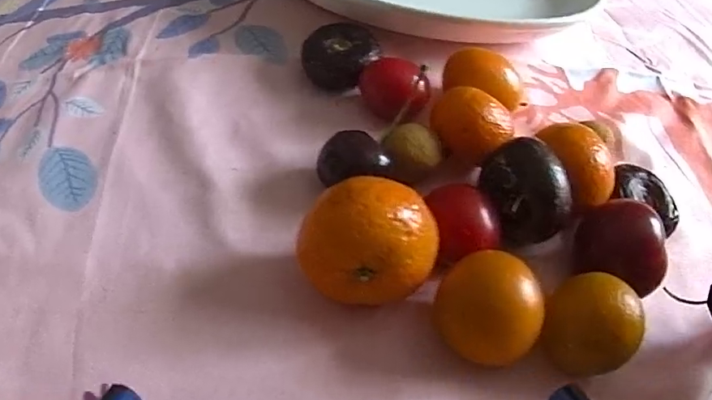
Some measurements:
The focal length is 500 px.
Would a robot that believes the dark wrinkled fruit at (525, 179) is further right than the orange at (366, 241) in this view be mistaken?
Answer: No
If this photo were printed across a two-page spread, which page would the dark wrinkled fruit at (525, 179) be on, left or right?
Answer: Right
